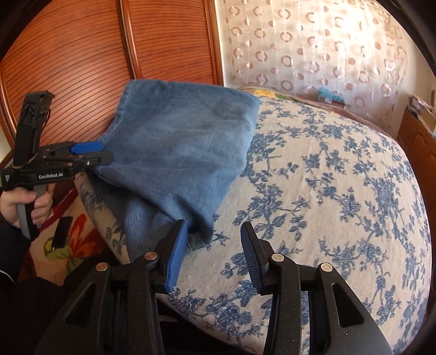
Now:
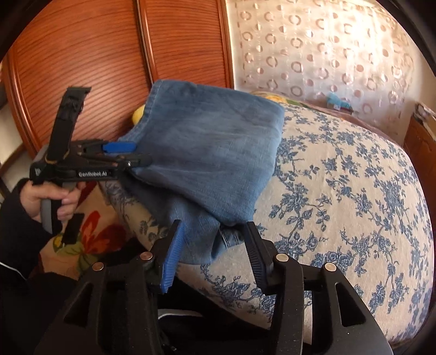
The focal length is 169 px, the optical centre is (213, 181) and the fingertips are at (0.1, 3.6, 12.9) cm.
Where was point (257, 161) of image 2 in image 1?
[223, 158]
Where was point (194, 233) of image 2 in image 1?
[148, 238]
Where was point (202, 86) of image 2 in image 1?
[172, 83]
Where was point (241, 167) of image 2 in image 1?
[204, 164]
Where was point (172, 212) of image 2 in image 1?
[127, 216]
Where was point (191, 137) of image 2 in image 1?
[159, 136]
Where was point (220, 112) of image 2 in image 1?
[189, 108]
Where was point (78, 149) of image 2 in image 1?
[44, 153]
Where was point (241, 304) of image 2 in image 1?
[197, 319]
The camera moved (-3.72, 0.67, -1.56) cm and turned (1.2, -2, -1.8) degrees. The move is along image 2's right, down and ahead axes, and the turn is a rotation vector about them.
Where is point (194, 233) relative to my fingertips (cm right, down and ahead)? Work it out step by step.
Match in image 1: (148, 238)
Lens distortion: too large to triangulate
Estimated depth ~ 15.0 cm
Right of the camera ~ -1.7 cm
Down from the camera ~ 4.8 cm
From the fingertips = (right, down, depth) - fingertips = (-1.7, 4.8, 15.0) - (0.1, 3.6, 12.9) = (-1.8, 1.2, 2.1) cm
Between the fingers? no
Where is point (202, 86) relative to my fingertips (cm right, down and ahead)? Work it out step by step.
Match in image 1: (172, 83)
Lens distortion: too large to triangulate
Estimated depth ~ 28.6 cm
Right of the camera ~ -2.0 cm
Down from the camera ~ -18.1 cm
From the fingertips = (right, down, depth) - fingertips = (-2.0, -18.1, 28.6) - (0.1, 3.6, 12.9) = (-2.1, -21.7, 15.7) cm
Between the fingers? no
